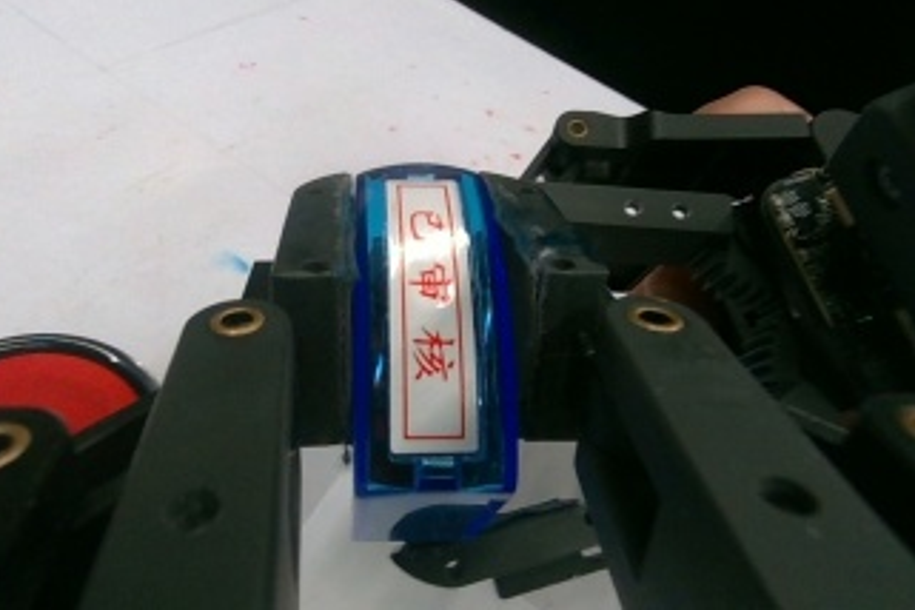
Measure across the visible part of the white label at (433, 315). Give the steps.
Actual size: about 1.2 cm
Edge pixels: (388, 317), (471, 315)
Size in the image = sqrt((471 - 388)^2 + (317 - 315)^2) = 83 px
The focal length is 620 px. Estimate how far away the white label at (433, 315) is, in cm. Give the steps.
Depth = focal length * actual size / size in the image = 620 * 1.2 / 83 = 9.0 cm
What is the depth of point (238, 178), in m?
0.26
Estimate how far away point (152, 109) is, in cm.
27.1
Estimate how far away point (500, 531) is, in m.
0.11
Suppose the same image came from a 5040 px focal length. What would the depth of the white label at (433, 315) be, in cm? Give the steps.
Depth = focal length * actual size / size in the image = 5040 * 1.2 / 83 = 72.9 cm
